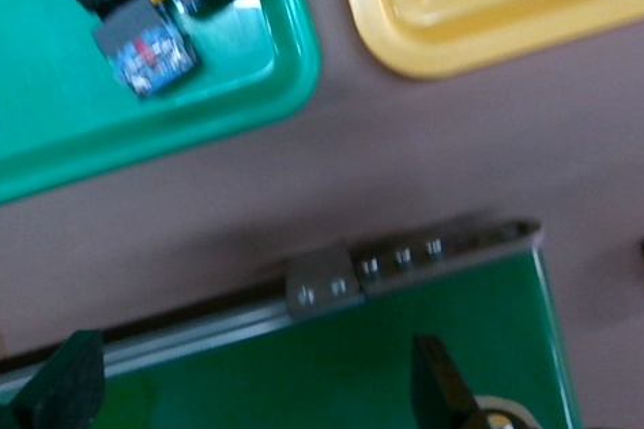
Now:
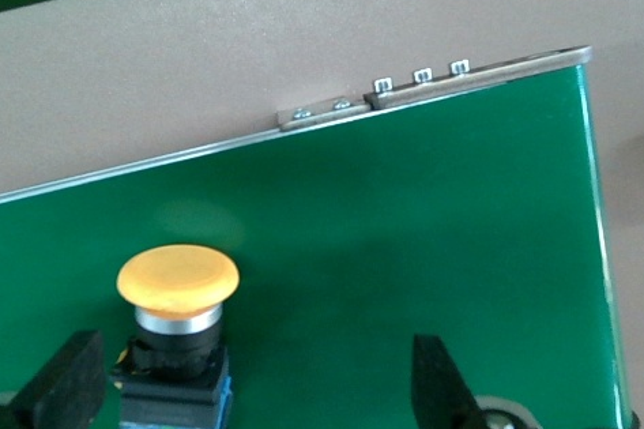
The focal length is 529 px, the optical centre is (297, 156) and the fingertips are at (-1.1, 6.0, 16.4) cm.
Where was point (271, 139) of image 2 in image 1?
[283, 327]
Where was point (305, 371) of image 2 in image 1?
out of view
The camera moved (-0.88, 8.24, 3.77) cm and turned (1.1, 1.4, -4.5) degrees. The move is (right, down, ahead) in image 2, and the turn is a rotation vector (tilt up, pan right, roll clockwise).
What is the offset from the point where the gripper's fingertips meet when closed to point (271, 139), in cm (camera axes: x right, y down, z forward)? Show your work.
Match in image 1: (283, 327)
Lens distortion: small
Without the rotation = (283, 327) rotated by (-1.1, -1.4, 4.5) degrees = (256, 336)
Shift in y = 336 - 139 = 197 px
Pixels from centre = 336 - 156 = 180 px
Depth = (focal length × move down - pixels from centre × move ahead) / shift = (529 × 8.24 - 180 × 3.77) / 197 = (4358.96 - 678.6) / 197 = 3680.36 / 197 = 18.7 cm
Right of the camera = (x - centre x) × depth / focal length = (271 - 297) × 18.7 / 529 = -0.9 cm
Down from the camera = (y - centre y) × depth / focal length = (139 - 156) × 18.7 / 529 = -0.6 cm
Offset = (right, down, depth) - fingertips = (-0.9, -0.6, 18.7) - (-1.1, 6.0, 16.4) = (0.2, -6.6, 2.3) cm
Would closing now pinch that exact spot? no
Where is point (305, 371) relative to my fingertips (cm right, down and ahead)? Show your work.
Match in image 1: out of view, so can't triangulate
Depth by eye ≈ 20.1 cm
Right of the camera = (x - centre x) × depth / focal length = (305 - 297) × 20.1 / 529 = 0.3 cm
Down from the camera = (y - centre y) × depth / focal length = (371 - 156) × 20.1 / 529 = 8.2 cm
Offset = (right, down, depth) - fingertips = (0.3, 8.2, 20.1) - (-1.1, 6.0, 16.4) = (1.4, 2.2, 3.7) cm
Would closing now pinch that exact spot? no
